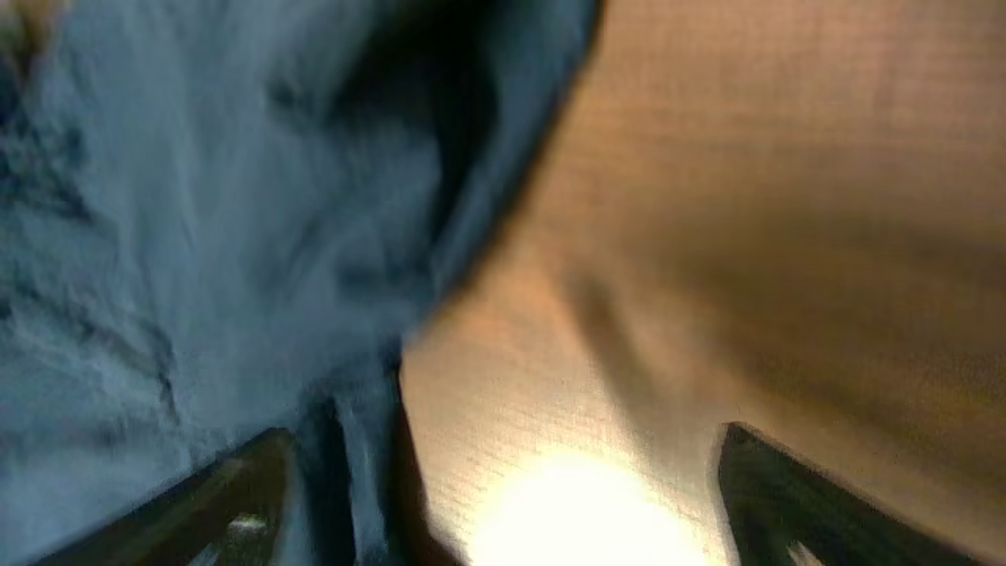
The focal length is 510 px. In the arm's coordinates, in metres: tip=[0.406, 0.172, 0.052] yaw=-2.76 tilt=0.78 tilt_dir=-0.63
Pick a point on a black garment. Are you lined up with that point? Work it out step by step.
Black garment: pixel (348, 195)
Going straight down, the gripper lands at: (598, 439)
Error right in the picture ≈ -0.091 m
Error up in the picture ≈ 0.086 m
Picture right, in the arm's axes = (cos(yaw), sin(yaw)) = (cos(-2.76), sin(-2.76)) = (-0.928, -0.372)
Picture up, in the arm's axes = (-sin(yaw), cos(yaw)) = (0.372, -0.928)
Move = error right × picture right + error up × picture up = -0.091 × (-0.928, -0.372) + 0.086 × (0.372, -0.928) = (0.116, -0.046) m
Target = tip + move = (0.406, 0.172) + (0.116, -0.046) = (0.522, 0.126) m
Distance to move = √(0.116² + (-0.046)²) = 0.125 m
Lined up (within 0.02 m)? 0.125 ≥ 0.02, so no
